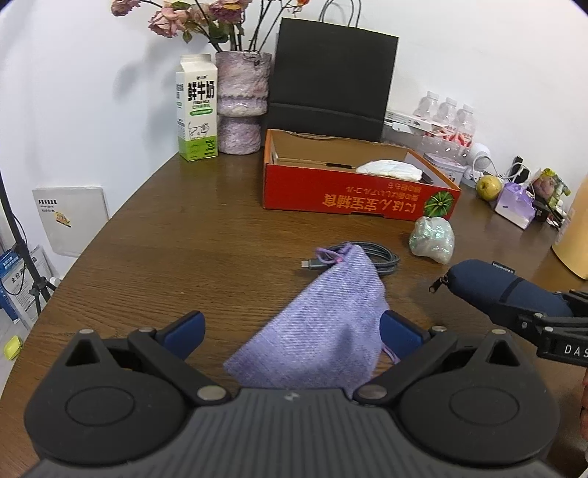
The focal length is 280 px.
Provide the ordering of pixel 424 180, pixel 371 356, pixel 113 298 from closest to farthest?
1. pixel 371 356
2. pixel 113 298
3. pixel 424 180

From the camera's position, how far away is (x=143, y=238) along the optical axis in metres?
0.32

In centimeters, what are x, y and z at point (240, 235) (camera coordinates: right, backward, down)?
(-6.6, -34.5, -1.2)

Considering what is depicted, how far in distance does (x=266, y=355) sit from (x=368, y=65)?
56.7cm

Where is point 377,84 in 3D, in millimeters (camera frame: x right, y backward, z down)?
(179, -488, -339)

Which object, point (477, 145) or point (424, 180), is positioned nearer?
point (424, 180)

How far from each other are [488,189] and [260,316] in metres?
0.65

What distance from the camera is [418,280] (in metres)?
0.31

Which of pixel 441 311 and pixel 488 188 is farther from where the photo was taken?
pixel 488 188

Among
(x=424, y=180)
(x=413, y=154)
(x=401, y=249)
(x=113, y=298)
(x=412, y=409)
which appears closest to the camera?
(x=412, y=409)

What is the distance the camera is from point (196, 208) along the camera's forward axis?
388 millimetres

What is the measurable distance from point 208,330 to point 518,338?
34.8 cm

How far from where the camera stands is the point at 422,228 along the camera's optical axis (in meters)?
0.33

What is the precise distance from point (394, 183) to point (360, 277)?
0.749ft

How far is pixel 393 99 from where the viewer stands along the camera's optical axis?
1.992ft

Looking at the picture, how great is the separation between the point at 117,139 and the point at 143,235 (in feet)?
1.84

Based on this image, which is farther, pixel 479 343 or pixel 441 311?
pixel 441 311

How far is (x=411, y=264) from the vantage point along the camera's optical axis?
1.083 ft

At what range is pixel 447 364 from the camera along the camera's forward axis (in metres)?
0.08

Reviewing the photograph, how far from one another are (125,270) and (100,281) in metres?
0.03

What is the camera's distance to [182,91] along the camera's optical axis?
1.490 ft

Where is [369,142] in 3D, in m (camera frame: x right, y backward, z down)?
(0.170, -0.560, -0.225)

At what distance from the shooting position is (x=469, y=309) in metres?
0.27
